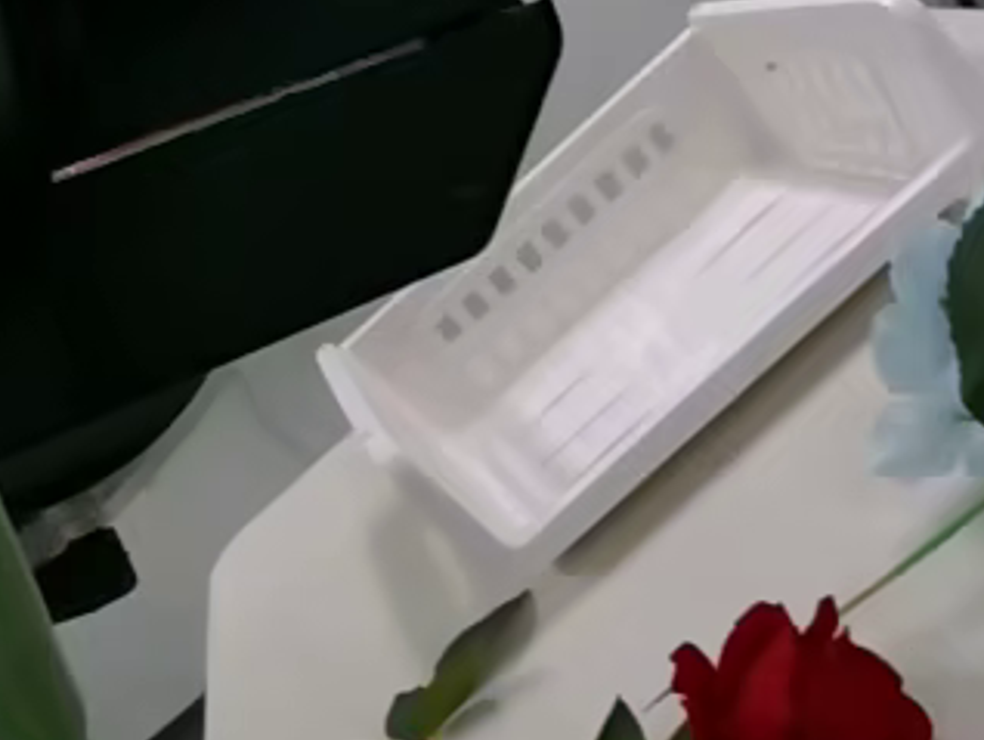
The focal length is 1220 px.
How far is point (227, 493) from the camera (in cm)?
251.2
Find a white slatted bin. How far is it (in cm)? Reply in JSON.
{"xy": [679, 258], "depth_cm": 83.7}
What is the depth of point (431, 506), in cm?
64.1
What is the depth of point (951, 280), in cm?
43.9
